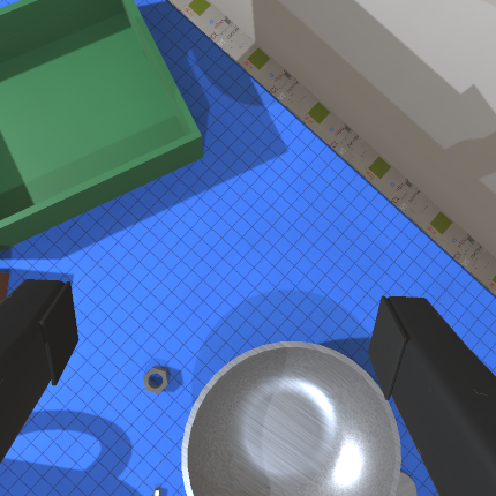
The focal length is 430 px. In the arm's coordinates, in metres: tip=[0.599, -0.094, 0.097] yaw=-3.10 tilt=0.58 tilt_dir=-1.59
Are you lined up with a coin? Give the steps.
Coin: at (404, 495)
Spot straight below the gripper: (215, 296)
Offset right in the picture ≈ 0.116 m
Offset up in the picture ≈ -0.109 m
Picture right, in the arm's axes = (cos(yaw), sin(yaw)) = (cos(-3.10), sin(-3.10)) = (-0.999, -0.042)
Picture up, in the arm's axes = (-sin(yaw), cos(yaw)) = (0.042, -0.999)
Move = offset right · picture right + offset up · picture up = 0.116 · (-0.999, -0.042) + (-0.109) · (0.042, -0.999) = (-0.120, 0.104) m
New position = tip + move = (0.599, -0.094) + (-0.120, 0.104) = (0.479, 0.010) m
Length of the move = √((-0.120)² + 0.104²) = 0.159 m
Lined up (within 0.02 m)? 0.159 ≥ 0.02, so no
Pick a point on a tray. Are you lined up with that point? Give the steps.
Tray: at (32, 114)
Spot straight below the gripper: (215, 296)
Offset right in the picture ≈ -0.116 m
Offset up in the picture ≈ 0.103 m
Picture right, in the arm's axes = (cos(yaw), sin(yaw)) = (cos(-3.10), sin(-3.10)) = (-0.999, -0.042)
Picture up, in the arm's axes = (-sin(yaw), cos(yaw)) = (0.042, -0.999)
Move = offset right · picture right + offset up · picture up = -0.116 · (-0.999, -0.042) + 0.103 · (0.042, -0.999) = (0.120, -0.098) m
New position = tip + move = (0.599, -0.094) + (0.120, -0.098) = (0.719, -0.192) m
Length of the move = √(0.120² + (-0.098)²) = 0.155 m
Lined up (within 0.02 m)? 0.155 ≥ 0.02, so no
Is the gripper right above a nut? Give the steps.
Nut: at (150, 384)
Spot straight below the gripper: (215, 296)
Offset right in the picture ≈ -0.034 m
Offset up in the picture ≈ -0.052 m
Picture right, in the arm's axes = (cos(yaw), sin(yaw)) = (cos(-3.10), sin(-3.10)) = (-0.999, -0.042)
Picture up, in the arm's axes = (-sin(yaw), cos(yaw)) = (0.042, -0.999)
Move = offset right · picture right + offset up · picture up = -0.034 · (-0.999, -0.042) + (-0.052) · (0.042, -0.999) = (0.032, 0.053) m
New position = tip + move = (0.599, -0.094) + (0.032, 0.053) = (0.631, -0.041) m
Length of the move = √(0.032² + 0.053²) = 0.062 m
Lined up (within 0.02 m)? 0.062 ≥ 0.02, so no
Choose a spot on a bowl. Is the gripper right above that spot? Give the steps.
Bowl: at (291, 436)
Spot straight below the gripper: (215, 296)
Offset right in the picture ≈ 0.048 m
Offset up in the picture ≈ -0.078 m
Picture right, in the arm's axes = (cos(yaw), sin(yaw)) = (cos(-3.10), sin(-3.10)) = (-0.999, -0.042)
Picture up, in the arm's axes = (-sin(yaw), cos(yaw)) = (0.042, -0.999)
Move = offset right · picture right + offset up · picture up = 0.048 · (-0.999, -0.042) + (-0.078) · (0.042, -0.999) = (-0.051, 0.076) m
New position = tip + move = (0.599, -0.094) + (-0.051, 0.076) = (0.548, -0.018) m
Length of the move = √((-0.051)² + 0.076²) = 0.092 m
Lined up (within 0.02 m)? 0.092 ≥ 0.02, so no
